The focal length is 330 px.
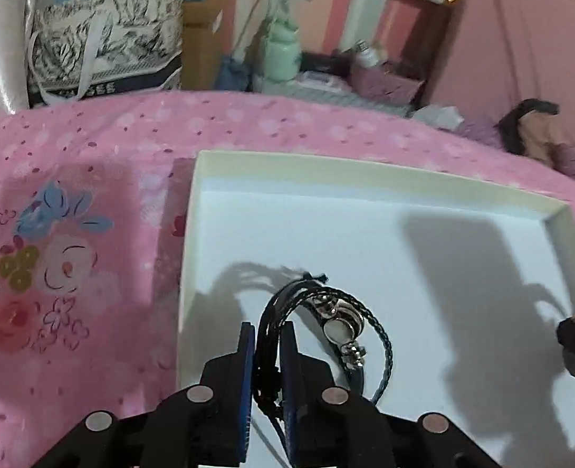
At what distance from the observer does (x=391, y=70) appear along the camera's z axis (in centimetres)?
81.3

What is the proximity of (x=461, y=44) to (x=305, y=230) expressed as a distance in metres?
0.781

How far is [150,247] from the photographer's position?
16.7 centimetres

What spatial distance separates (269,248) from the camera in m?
0.182

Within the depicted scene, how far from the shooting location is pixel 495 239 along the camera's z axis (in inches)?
8.80

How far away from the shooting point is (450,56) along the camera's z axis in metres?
0.663

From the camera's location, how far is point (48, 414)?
0.358 feet

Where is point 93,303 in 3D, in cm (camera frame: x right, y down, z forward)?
(-10.0, 3.5, 14.4)

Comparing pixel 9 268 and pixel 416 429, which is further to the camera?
pixel 9 268

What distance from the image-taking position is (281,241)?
0.185m

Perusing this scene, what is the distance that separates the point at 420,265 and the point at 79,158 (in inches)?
9.00

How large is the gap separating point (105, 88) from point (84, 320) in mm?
401

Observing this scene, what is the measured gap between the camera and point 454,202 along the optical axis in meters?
0.221

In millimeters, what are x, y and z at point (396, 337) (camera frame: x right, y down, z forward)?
(62, 56, 168)

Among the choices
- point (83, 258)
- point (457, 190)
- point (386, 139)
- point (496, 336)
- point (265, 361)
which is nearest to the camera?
point (265, 361)

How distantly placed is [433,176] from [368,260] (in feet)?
0.241

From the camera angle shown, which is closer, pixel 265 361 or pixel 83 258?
pixel 265 361

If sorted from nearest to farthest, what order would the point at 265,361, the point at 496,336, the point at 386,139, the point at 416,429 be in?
the point at 416,429, the point at 265,361, the point at 496,336, the point at 386,139

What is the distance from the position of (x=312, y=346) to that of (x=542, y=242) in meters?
0.249

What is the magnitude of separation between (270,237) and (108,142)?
5.02 inches

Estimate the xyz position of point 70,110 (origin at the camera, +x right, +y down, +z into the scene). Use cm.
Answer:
(-17.9, -10.7, 21.6)

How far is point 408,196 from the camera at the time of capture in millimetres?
212

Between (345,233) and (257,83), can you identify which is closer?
(345,233)
